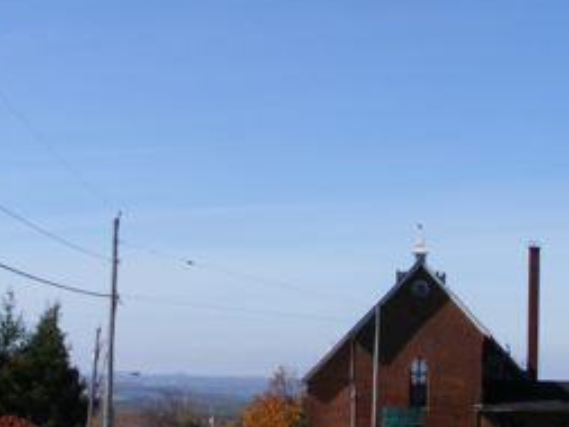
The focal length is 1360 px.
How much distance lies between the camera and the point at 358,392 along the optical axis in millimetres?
65744

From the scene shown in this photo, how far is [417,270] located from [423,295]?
125 centimetres

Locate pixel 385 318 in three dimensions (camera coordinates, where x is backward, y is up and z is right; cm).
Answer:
(-6630, -509, 493)

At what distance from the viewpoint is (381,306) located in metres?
65.9

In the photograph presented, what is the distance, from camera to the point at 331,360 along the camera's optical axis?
6708 centimetres

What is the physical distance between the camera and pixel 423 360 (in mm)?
65635

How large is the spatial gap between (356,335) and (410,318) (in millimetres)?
2769

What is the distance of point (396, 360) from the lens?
65.8 meters

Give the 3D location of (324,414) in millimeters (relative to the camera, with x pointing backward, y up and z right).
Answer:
(-66803, -9853, 1993)

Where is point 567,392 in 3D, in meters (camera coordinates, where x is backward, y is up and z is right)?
(-66.12, -8.71, 13.81)

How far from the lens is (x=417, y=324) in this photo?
66005 millimetres

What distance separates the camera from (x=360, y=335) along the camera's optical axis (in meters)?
66.5

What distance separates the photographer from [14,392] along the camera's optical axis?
263ft

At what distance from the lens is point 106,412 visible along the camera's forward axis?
5362 centimetres
